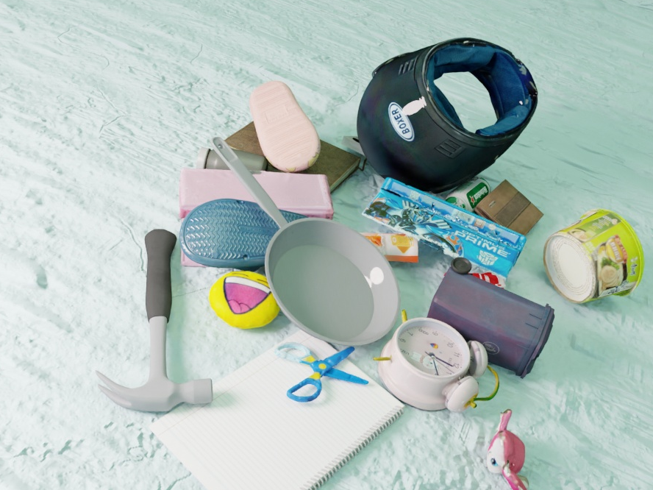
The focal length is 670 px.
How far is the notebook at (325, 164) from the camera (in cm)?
120.7
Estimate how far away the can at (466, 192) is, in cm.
120.0
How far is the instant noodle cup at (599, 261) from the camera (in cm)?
106.8
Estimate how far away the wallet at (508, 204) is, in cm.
119.7
